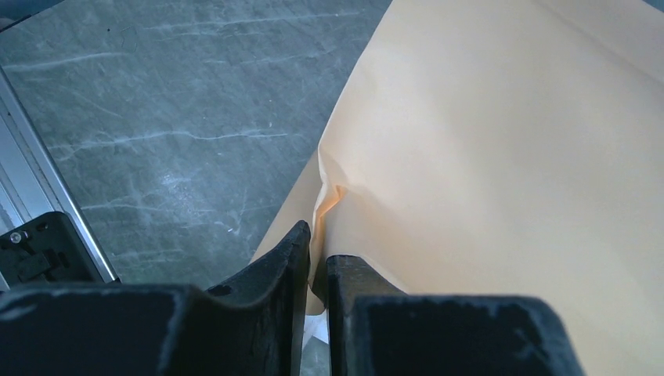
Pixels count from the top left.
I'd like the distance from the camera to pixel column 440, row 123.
That's 0.29 meters.

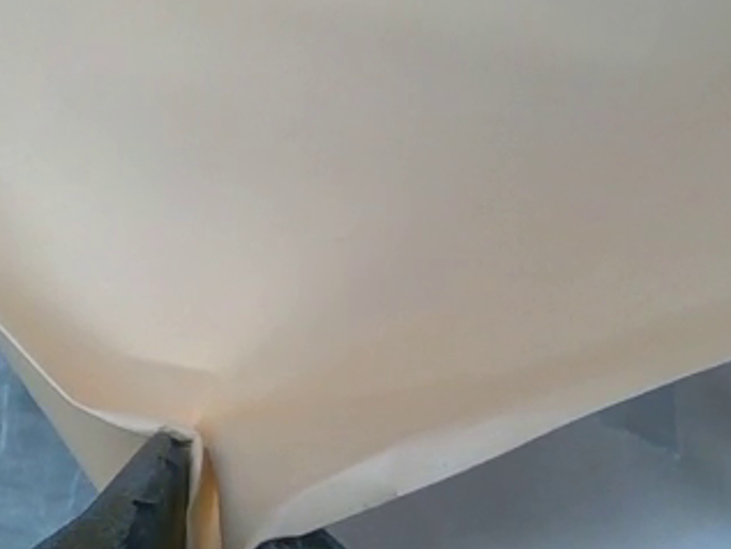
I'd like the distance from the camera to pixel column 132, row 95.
That's 0.22 meters.

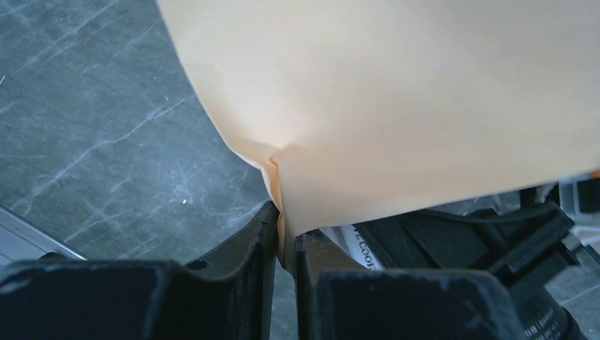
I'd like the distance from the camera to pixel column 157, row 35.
That's 0.29 meters.

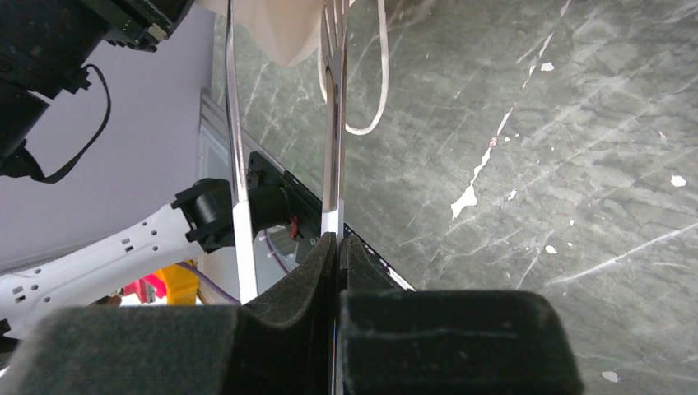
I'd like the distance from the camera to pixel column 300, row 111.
That's 0.48 meters.

